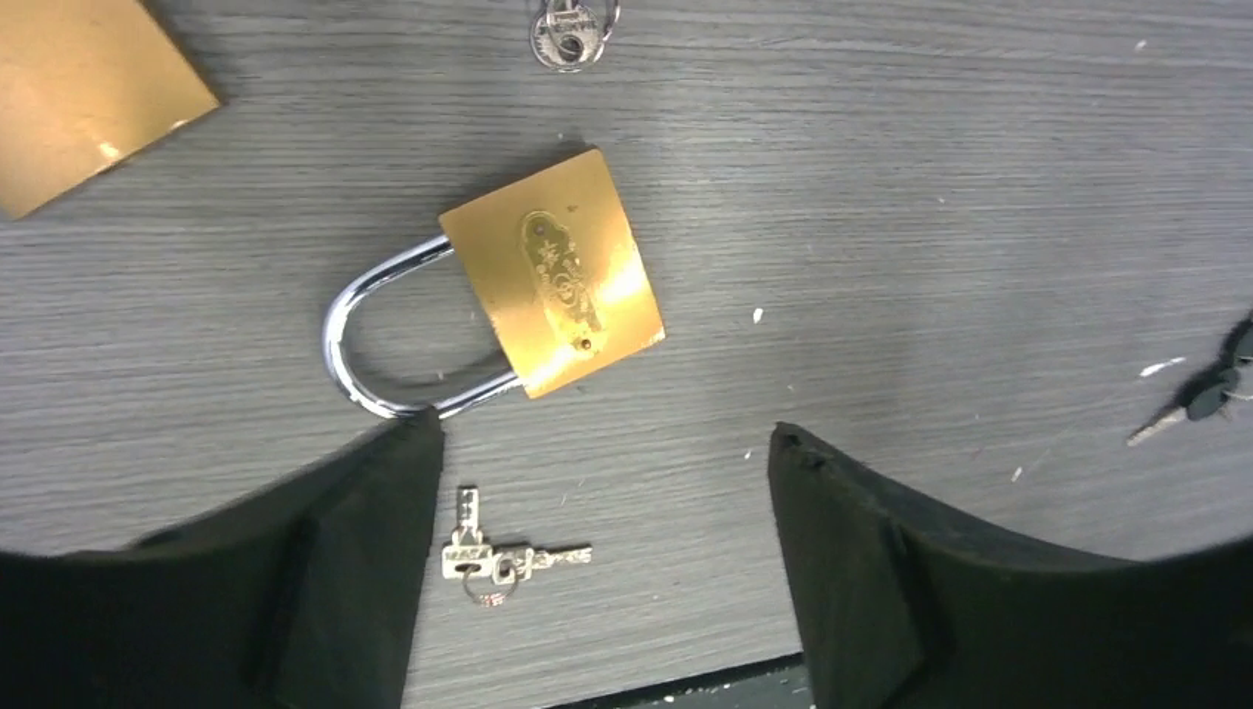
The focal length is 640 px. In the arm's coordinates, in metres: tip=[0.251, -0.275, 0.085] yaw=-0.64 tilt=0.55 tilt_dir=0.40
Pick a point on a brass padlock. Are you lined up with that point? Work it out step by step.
Brass padlock: at (541, 240)
Going straight down, the gripper lands at: (561, 346)
Error right in the picture ≈ -0.005 m
Error up in the picture ≈ 0.034 m
Picture right, in the arm's axes = (cos(yaw), sin(yaw)) = (cos(-0.64), sin(-0.64)) = (0.802, -0.597)
Picture up, in the arm's axes = (-sin(yaw), cos(yaw)) = (0.597, 0.802)
Move = error right · picture right + error up · picture up = -0.005 · (0.802, -0.597) + 0.034 · (0.597, 0.802) = (0.016, 0.030) m
Goal = tip + move = (0.251, -0.275) + (0.016, 0.030) = (0.267, -0.245) m
Length of the move = √(0.016² + 0.030²) = 0.034 m
Lined up (within 0.02 m)? 0.034 ≥ 0.02, so no
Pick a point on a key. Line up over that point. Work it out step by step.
Key: at (1203, 402)
Going straight down, the gripper lands at: (561, 346)
Error right in the picture ≈ 0.337 m
Error up in the picture ≈ -0.074 m
Picture right, in the arm's axes = (cos(yaw), sin(yaw)) = (cos(-0.64), sin(-0.64)) = (0.802, -0.597)
Picture up, in the arm's axes = (-sin(yaw), cos(yaw)) = (0.597, 0.802)
Move = error right · picture right + error up · picture up = 0.337 · (0.802, -0.597) + (-0.074) · (0.597, 0.802) = (0.226, -0.261) m
Goal = tip + move = (0.251, -0.275) + (0.226, -0.261) = (0.477, -0.536) m
Length of the move = √(0.226² + (-0.261)²) = 0.345 m
Lined up before the move (within 0.02 m)? 0.345 ≥ 0.02, so no
